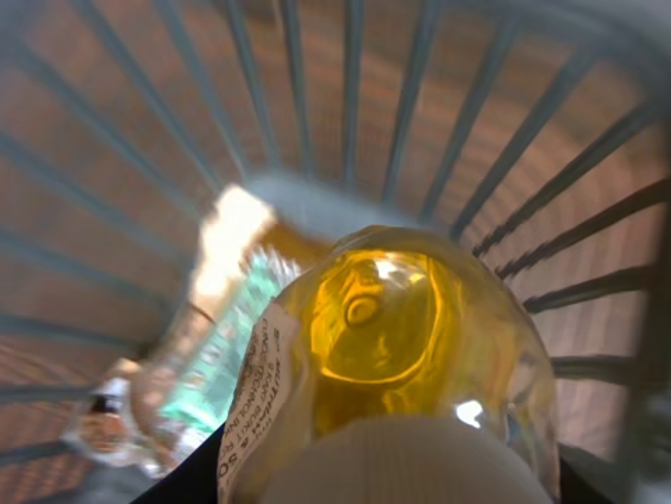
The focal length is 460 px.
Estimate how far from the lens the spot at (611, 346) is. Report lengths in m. I'd say 0.164 m.
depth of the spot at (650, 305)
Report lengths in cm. It's about 15.1 cm away.
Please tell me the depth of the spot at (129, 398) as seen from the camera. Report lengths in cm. That's 33.1 cm.
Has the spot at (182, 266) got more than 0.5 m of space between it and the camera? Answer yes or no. No
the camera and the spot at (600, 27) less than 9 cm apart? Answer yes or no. No
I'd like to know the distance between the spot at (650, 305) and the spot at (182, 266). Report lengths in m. Approximately 0.316 m.
